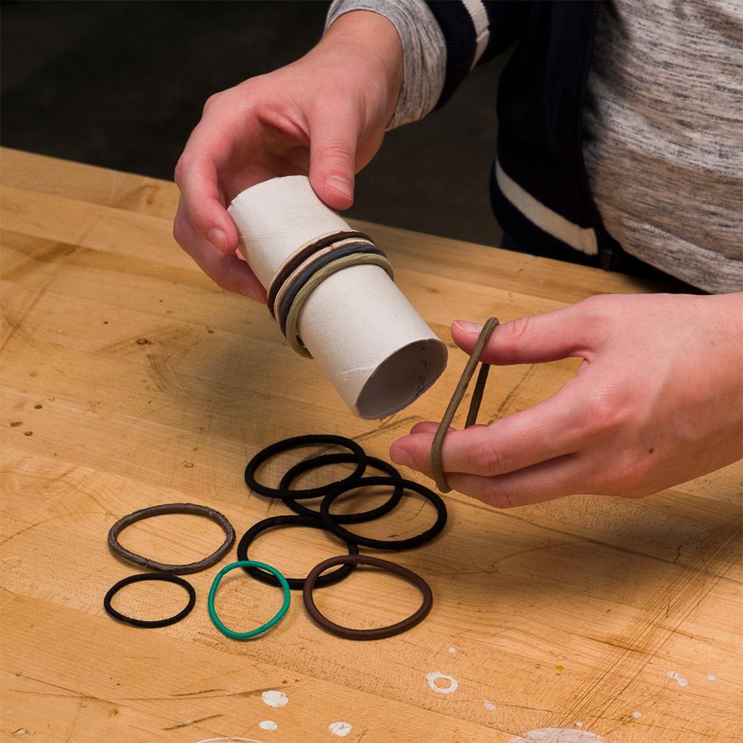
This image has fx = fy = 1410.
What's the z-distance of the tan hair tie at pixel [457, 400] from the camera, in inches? ~19.8 inches
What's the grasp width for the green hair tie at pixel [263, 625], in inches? ~1.2 inches
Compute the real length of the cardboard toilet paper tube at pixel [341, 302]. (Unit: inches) ~3.8 inches
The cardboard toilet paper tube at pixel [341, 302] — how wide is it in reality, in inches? ~1.5 inches
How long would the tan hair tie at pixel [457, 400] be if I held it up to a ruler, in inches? ~2.5 inches
